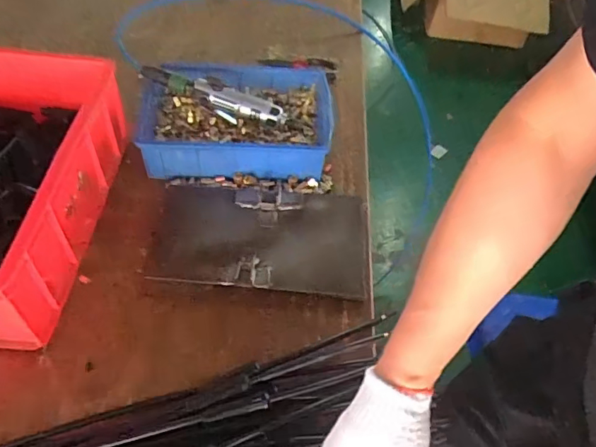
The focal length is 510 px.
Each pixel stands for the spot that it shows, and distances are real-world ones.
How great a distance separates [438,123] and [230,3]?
1.174 metres

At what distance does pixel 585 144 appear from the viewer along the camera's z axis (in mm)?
354

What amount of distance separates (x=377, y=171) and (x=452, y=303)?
1474 millimetres

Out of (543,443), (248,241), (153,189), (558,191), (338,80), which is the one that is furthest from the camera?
(338,80)

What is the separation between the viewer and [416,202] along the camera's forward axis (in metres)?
1.873

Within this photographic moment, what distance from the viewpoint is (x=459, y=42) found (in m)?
2.283

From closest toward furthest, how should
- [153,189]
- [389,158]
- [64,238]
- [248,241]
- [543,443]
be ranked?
1. [543,443]
2. [64,238]
3. [248,241]
4. [153,189]
5. [389,158]

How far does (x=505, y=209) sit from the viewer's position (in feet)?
1.277

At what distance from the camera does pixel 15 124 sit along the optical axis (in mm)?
832

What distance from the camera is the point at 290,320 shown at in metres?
0.669

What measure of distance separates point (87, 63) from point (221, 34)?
0.418 m

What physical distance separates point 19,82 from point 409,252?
124.0 centimetres

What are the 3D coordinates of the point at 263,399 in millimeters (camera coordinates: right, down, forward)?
(-38, 193, 550)

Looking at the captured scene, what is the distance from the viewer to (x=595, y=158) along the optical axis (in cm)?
36.6

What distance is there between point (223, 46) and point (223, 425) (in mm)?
864

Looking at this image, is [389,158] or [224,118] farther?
[389,158]

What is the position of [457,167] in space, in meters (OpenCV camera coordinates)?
(0.646, -0.223, 2.045)

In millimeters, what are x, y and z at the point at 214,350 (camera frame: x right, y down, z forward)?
(-107, 163, 650)

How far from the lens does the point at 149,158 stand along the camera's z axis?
2.564 ft

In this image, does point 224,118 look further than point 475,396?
Yes

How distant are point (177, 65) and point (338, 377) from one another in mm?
582

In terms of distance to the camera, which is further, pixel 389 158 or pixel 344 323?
pixel 389 158

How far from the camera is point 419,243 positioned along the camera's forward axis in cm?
172.1
